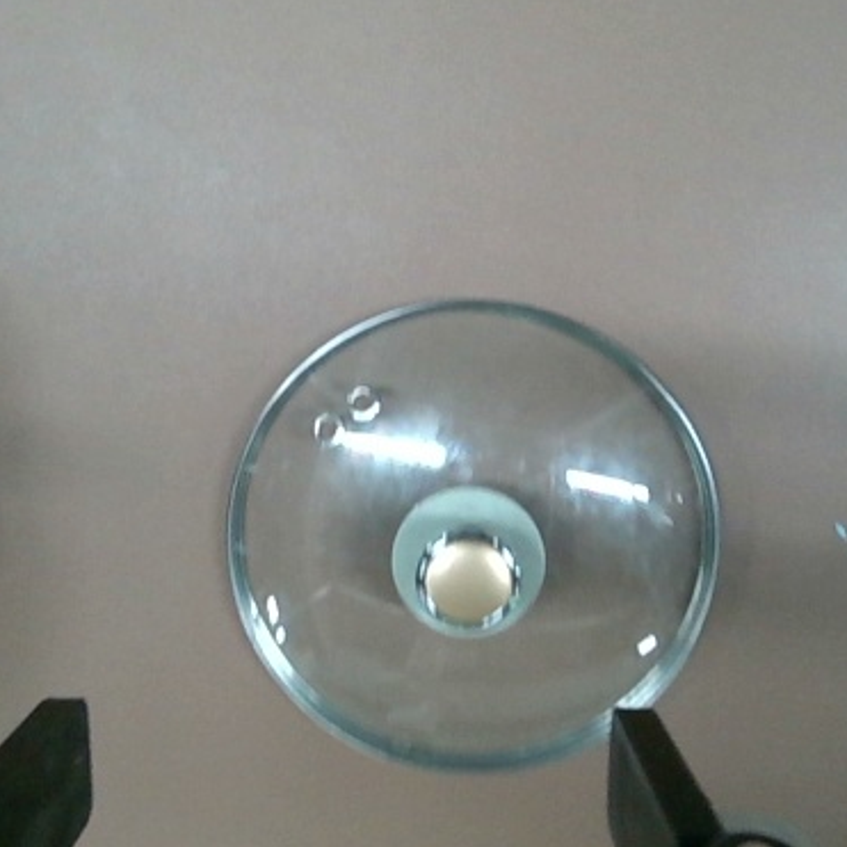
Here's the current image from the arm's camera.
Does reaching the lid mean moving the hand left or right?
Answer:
right
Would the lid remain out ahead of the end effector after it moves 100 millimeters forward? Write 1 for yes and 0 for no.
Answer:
1
